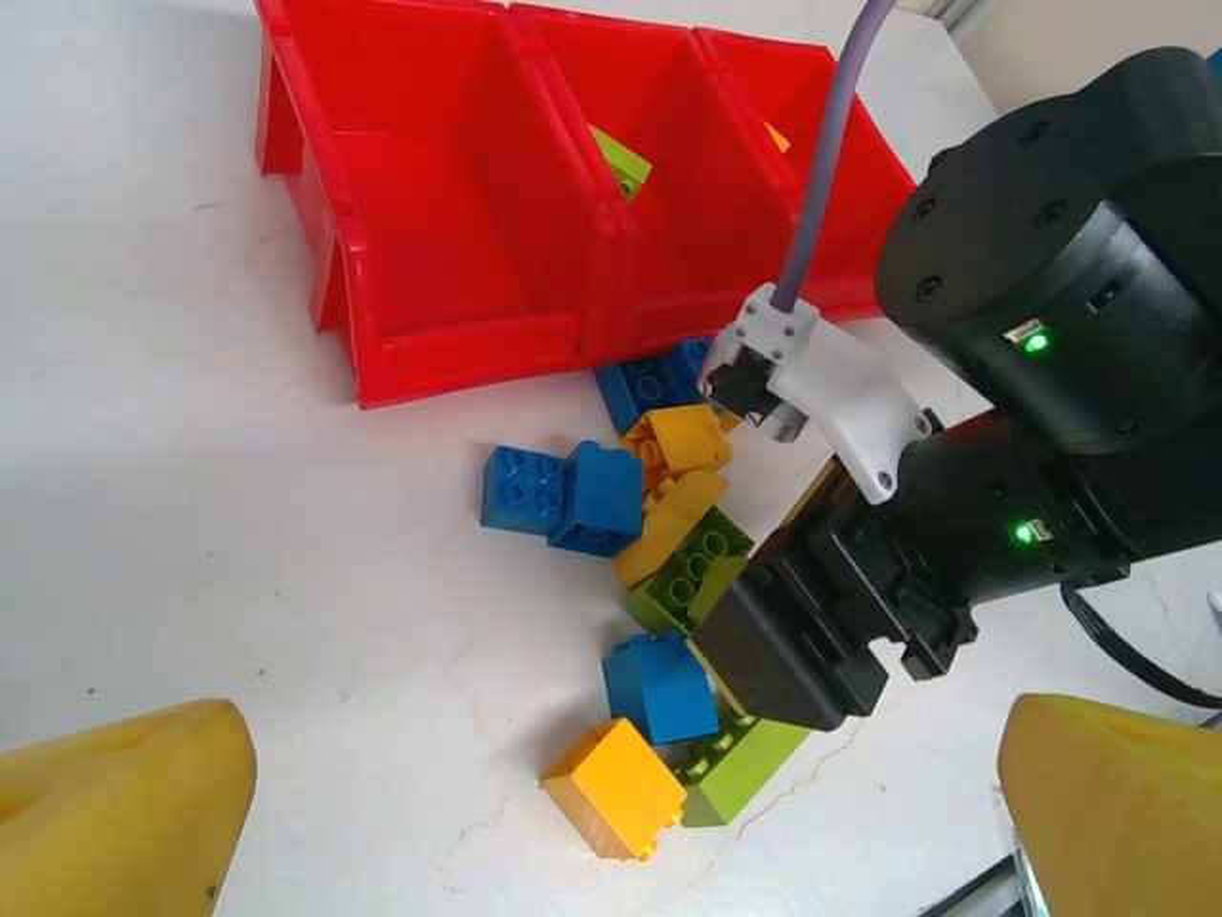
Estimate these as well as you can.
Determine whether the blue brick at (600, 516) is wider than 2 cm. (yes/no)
Yes.

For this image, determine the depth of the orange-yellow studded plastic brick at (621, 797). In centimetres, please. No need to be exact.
27

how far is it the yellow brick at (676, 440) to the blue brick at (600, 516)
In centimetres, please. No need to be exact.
6

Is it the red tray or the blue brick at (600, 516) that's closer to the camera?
blue brick

